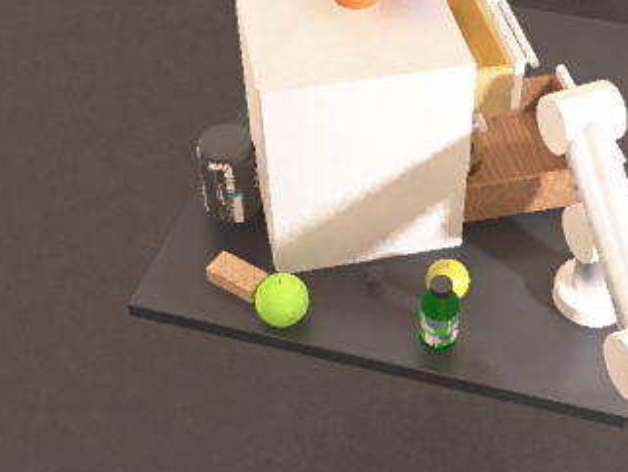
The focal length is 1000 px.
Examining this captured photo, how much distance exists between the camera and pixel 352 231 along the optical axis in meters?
1.42

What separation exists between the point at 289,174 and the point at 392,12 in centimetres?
25.6

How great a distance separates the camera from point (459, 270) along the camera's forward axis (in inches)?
54.51

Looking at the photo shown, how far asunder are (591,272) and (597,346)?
10.6cm

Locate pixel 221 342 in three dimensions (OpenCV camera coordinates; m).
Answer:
(-0.219, 0.252, 2.439)

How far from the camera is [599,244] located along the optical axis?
1.17 metres

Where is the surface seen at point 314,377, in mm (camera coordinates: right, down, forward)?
(4, 326, 2357)

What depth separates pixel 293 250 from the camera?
1429mm

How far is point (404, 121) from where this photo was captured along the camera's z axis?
128.5 centimetres

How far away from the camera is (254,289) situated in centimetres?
141.4

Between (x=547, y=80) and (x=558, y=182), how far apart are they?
0.23 meters

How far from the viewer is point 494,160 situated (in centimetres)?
157.4

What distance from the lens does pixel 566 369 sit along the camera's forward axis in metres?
1.33

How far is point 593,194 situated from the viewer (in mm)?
1193

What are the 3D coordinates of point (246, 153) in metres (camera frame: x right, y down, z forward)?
(-0.096, -0.120, 1.449)
